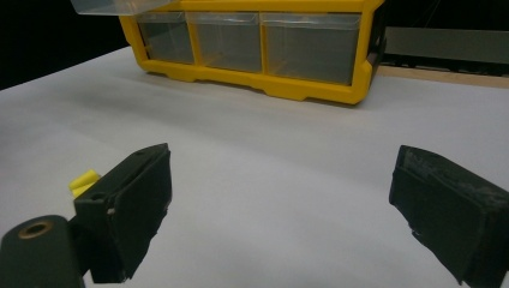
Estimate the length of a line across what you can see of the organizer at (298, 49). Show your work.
Real size ~ 40.1 cm
Edge pixels: (133, 52), (382, 52)
Apparent size = 382 - 133 = 249 px
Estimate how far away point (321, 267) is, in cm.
16.8
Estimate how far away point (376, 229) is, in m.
0.19
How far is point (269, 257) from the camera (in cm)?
17.6
